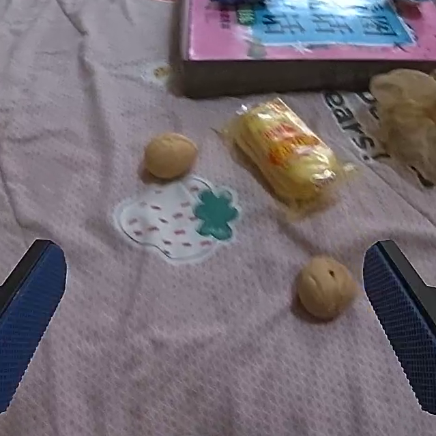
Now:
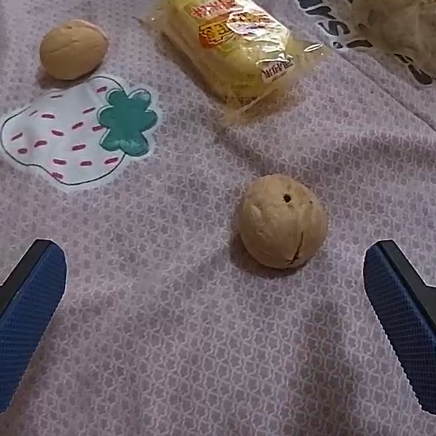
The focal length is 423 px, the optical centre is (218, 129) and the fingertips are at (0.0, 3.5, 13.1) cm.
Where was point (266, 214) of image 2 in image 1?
[319, 283]
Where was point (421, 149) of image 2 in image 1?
[421, 238]
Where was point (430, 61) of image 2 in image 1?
[433, 171]
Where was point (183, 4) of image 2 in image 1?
[256, 128]
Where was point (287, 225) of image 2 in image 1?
[332, 290]
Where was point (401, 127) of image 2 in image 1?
[408, 222]
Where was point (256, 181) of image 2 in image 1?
[310, 261]
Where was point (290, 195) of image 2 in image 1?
[333, 271]
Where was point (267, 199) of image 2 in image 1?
[319, 274]
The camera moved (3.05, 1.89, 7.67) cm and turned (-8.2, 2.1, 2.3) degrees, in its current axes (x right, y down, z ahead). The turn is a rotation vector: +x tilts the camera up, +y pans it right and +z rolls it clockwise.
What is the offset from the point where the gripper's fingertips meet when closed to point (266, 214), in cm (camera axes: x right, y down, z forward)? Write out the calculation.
In image 1: (319, 283)
Lens distortion: too large to triangulate
Depth by eye ≈ 14.2 cm
Right of the camera = (x - centre x) · depth / focal length = (266 - 218) · 14.2 / 423 = 1.6 cm
Down from the camera = (y - centre y) · depth / focal length = (214 - 129) · 14.2 / 423 = 2.9 cm
Offset = (right, down, depth) - fingertips = (1.6, 2.9, 14.2) - (0.0, 3.5, 13.1) = (1.6, -0.6, 1.1) cm
If I closed now, would that point be between the fingertips? maybe
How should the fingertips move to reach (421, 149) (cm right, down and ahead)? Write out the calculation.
In image 1: (421, 238)
Lens distortion: too large to triangulate
Depth by eye ≈ 16.6 cm
Right of the camera ≈ 8.7 cm
Down from the camera ≈ 0.8 cm
Offset = (right, down, depth) - fingertips = (8.7, 0.8, 16.6) - (0.0, 3.5, 13.1) = (8.7, -2.7, 3.5) cm
If I closed now, would that point be between the fingertips? no
